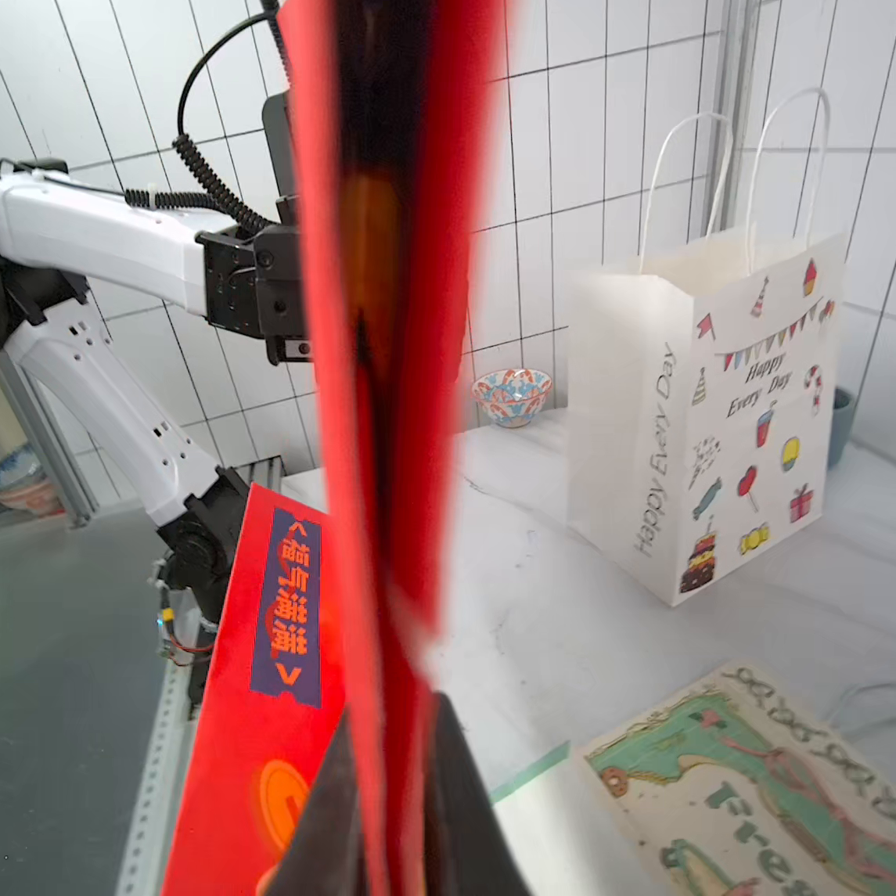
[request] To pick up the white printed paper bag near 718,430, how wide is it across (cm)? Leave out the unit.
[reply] 24.2
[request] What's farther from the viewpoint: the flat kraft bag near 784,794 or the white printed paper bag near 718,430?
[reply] white printed paper bag
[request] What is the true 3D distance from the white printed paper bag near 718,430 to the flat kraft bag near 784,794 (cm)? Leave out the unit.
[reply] 23.6
